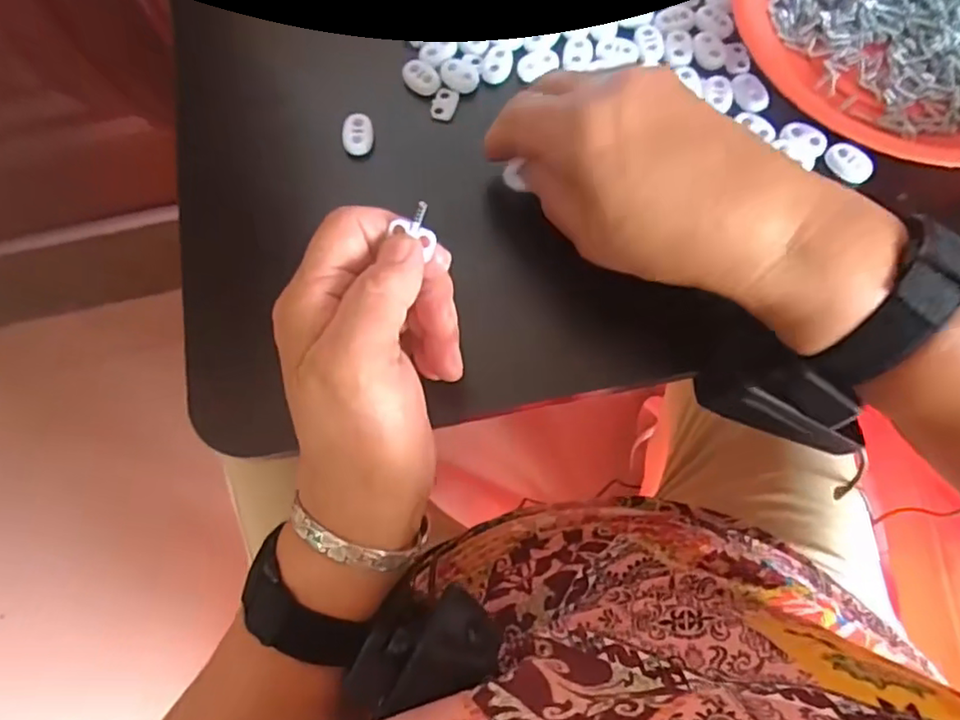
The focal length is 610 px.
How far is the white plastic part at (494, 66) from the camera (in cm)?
32.9
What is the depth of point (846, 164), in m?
0.299
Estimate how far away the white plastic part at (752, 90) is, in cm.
31.6
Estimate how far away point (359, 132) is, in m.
0.313
